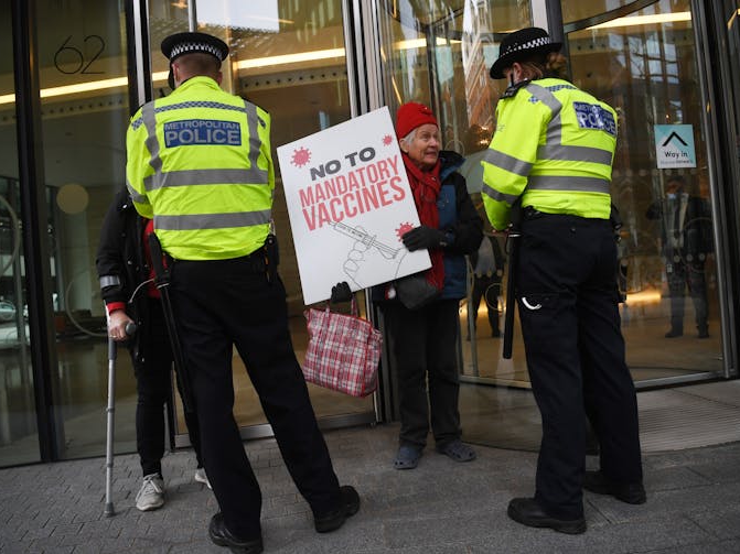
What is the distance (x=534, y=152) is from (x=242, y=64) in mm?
2568

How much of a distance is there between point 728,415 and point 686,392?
2.08 ft

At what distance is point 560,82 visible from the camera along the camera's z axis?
249 centimetres

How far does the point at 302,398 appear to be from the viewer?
2.56 meters

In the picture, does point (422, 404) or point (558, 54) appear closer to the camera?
point (558, 54)

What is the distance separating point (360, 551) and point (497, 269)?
2.49m

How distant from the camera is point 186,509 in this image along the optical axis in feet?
9.54

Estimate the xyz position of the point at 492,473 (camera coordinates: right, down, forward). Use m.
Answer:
(0.59, 0.95, 3.01)

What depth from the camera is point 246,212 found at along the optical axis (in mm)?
2428

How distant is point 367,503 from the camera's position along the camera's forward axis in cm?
276

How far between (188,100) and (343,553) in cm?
180

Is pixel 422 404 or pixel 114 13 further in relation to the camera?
pixel 114 13

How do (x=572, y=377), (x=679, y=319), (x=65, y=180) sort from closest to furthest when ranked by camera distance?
1. (x=572, y=377)
2. (x=65, y=180)
3. (x=679, y=319)

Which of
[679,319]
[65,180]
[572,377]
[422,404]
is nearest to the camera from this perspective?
[572,377]

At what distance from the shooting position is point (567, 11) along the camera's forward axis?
17.5 ft

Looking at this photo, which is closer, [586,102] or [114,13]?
[586,102]

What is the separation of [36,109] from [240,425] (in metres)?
2.43

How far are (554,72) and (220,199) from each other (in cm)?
149

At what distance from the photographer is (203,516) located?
2.81m

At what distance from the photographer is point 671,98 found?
195 inches

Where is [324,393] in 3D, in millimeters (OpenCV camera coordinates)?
(-308, 797, 4241)

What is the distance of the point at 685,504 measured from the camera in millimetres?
2467

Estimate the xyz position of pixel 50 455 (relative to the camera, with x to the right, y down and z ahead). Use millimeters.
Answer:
(-2008, 1122, 3919)
